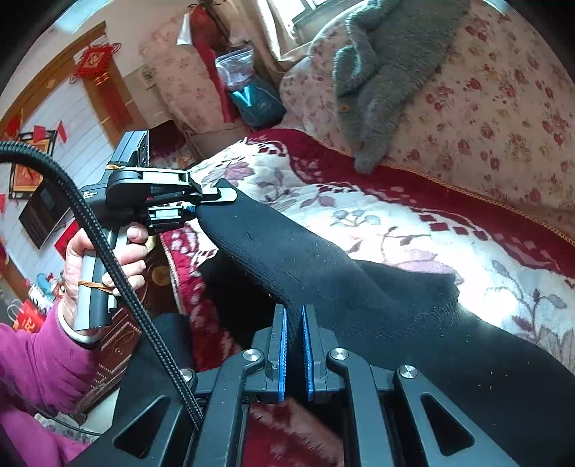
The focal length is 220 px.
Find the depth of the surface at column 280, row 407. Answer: 0.157 m
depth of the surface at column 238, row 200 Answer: 0.258 m
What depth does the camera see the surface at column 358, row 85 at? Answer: 0.397 m
